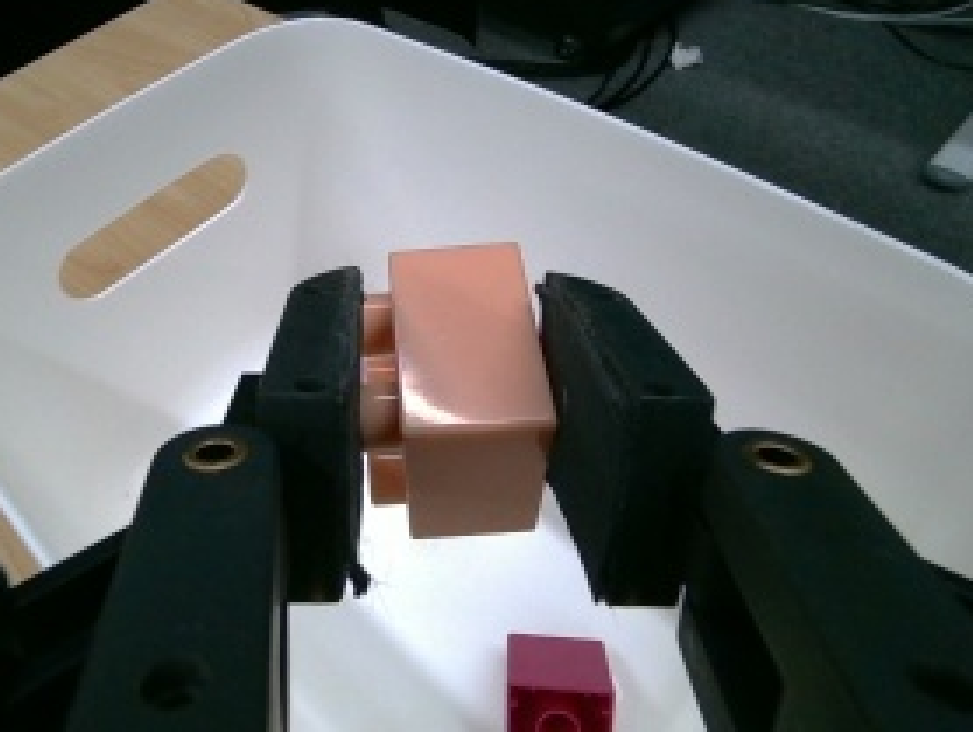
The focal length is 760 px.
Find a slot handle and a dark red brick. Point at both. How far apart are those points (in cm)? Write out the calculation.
Slot handle: pixel (155, 218), depth: about 44.2 cm
Dark red brick: pixel (558, 684), depth: about 22.4 cm
Gap across the image: about 24.8 cm
Depth gap = 44.2 - 22.4 = 21.8 cm
Distance = sqrt(gap across the image^2 + depth gap^2) = sqrt(24.8^2 + 21.8^2) = 33.0 cm
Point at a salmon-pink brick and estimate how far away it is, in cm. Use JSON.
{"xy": [456, 394], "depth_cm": 9.6}
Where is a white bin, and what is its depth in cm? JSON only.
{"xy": [876, 327], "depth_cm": 19.1}
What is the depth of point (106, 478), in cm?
30.2
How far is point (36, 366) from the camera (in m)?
0.27
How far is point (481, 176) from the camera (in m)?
0.27
